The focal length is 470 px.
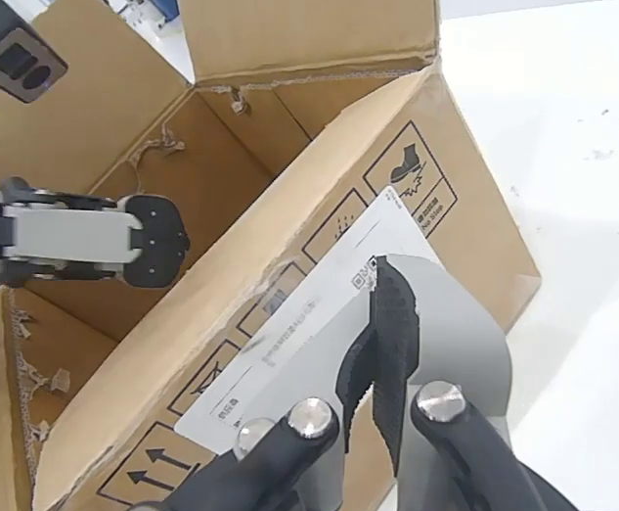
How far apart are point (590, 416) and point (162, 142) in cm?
33.6

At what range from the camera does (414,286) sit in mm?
104

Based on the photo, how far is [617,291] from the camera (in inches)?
9.60

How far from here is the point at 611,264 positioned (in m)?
0.256

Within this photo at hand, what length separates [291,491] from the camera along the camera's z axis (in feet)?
0.254

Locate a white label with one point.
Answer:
(323, 302)

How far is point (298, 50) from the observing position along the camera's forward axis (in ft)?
0.944

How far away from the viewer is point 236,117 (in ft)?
1.244

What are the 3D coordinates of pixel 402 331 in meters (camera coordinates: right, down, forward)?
(0.019, 0.017, 0.102)

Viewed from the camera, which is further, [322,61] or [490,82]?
[490,82]

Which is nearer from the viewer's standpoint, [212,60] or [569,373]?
[569,373]

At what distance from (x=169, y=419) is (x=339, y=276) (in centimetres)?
8.3

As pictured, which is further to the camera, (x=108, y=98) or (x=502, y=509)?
(x=108, y=98)

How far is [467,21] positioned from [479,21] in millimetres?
25

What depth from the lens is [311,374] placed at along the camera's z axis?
99mm

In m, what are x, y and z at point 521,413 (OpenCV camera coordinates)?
(0.113, 0.086, 0.237)

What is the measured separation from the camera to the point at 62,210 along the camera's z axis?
8.14 inches

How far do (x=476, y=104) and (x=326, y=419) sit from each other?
0.430 meters
